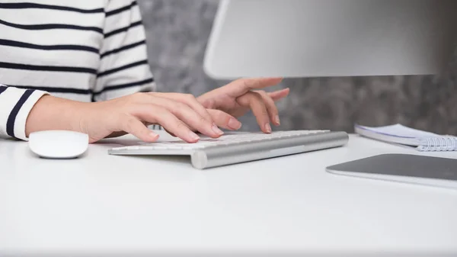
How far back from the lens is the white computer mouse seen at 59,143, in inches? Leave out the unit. 36.3
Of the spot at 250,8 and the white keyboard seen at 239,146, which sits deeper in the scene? white keyboard seen at 239,146
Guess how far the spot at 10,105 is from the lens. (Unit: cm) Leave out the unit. 113.7
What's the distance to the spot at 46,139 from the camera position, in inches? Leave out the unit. 36.4
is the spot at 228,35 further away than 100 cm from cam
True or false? false
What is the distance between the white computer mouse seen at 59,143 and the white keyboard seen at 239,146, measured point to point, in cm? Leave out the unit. 22.2
